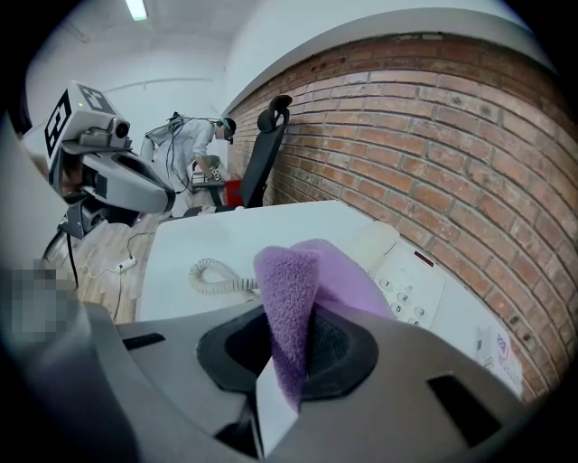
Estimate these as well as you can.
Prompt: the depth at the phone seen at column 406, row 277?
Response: 5.9 inches

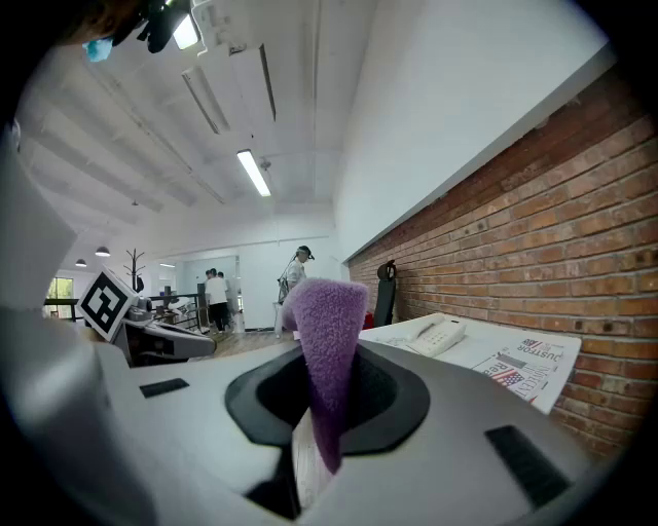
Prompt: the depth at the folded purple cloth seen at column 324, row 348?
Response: 2.7 inches

